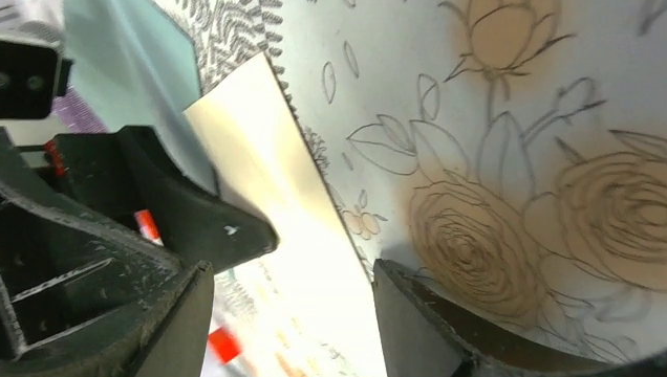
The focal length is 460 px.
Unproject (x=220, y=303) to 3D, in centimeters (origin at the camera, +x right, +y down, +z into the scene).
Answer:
(-12.3, 12.5, 47.8)

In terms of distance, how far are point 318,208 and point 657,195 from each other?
11.2 centimetres

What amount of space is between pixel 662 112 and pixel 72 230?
189 millimetres

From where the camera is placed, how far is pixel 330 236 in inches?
6.77

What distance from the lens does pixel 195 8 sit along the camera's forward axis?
0.554 feet

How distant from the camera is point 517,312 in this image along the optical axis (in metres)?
0.111

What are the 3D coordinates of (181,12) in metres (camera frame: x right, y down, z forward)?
(-0.061, -0.071, 0.181)

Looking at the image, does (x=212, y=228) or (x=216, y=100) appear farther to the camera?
(x=212, y=228)

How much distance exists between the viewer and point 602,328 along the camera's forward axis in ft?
0.306

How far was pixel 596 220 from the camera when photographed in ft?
0.274

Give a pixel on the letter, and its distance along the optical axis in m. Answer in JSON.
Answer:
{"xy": [265, 156], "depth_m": 0.183}

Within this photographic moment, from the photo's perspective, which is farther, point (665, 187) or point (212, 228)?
point (212, 228)

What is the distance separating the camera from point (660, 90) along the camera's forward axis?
0.218 feet

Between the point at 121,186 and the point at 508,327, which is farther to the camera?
the point at 121,186

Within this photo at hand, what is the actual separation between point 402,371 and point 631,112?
7.2 centimetres

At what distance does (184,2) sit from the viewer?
0.174m

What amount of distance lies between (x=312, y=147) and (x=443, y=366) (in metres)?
0.088

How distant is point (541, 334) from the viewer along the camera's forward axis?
0.354 ft
